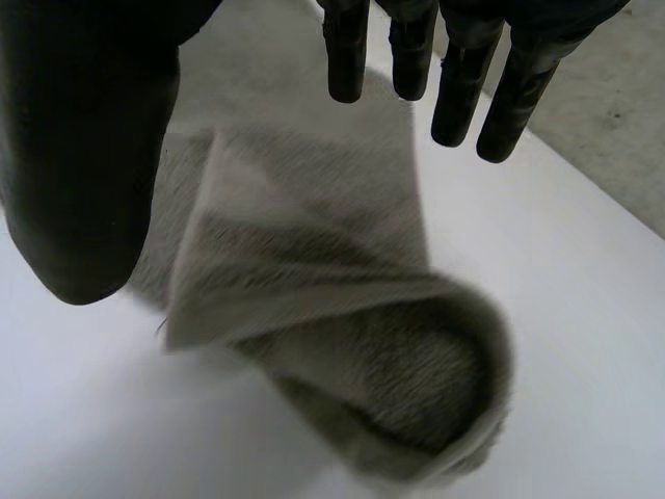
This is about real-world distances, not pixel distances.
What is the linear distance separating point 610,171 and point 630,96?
9.3 centimetres

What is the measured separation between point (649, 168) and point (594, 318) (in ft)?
0.972

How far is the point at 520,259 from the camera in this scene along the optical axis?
13.86 inches

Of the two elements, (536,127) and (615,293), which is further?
(536,127)

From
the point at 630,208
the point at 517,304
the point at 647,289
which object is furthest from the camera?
the point at 630,208

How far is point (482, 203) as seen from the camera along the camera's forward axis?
1.283 feet

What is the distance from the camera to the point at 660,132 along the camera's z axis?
0.493m

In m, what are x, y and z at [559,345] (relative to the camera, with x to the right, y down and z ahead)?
(0.169, 0.073, 0.298)

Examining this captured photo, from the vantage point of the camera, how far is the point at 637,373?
1.022ft

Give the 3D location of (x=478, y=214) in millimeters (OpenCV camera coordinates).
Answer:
(136, -29, 373)

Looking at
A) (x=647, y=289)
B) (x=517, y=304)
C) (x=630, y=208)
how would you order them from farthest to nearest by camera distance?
(x=630, y=208) > (x=647, y=289) > (x=517, y=304)

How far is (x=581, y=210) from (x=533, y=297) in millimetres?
216

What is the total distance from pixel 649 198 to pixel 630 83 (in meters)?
0.145

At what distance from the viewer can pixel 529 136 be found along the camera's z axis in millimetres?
569

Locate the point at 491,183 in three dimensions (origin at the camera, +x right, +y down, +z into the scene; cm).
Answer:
(17.1, -6.6, 42.8)

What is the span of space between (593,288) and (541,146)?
0.274 metres

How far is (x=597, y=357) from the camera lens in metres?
0.306

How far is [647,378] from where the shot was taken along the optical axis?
0.313 metres

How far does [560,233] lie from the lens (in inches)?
16.33

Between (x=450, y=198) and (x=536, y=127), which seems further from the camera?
(x=536, y=127)

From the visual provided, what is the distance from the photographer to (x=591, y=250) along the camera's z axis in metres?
0.417

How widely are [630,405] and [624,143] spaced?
1.235ft
